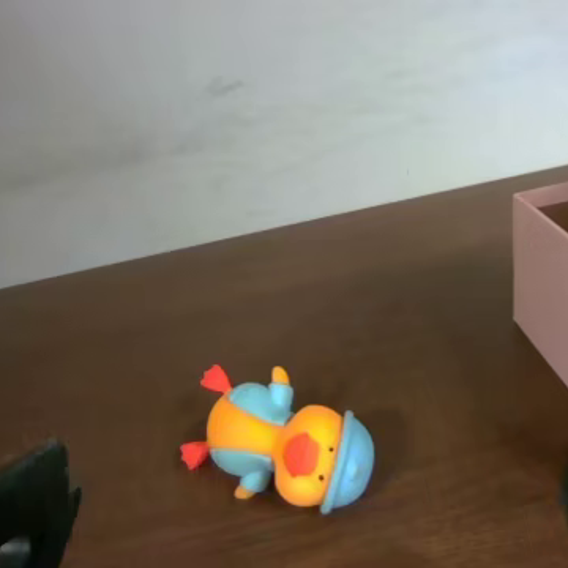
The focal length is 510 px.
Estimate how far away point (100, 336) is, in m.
0.486
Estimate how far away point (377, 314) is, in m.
0.427
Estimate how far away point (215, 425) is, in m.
0.293
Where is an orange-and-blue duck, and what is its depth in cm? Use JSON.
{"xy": [306, 448], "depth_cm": 26.9}
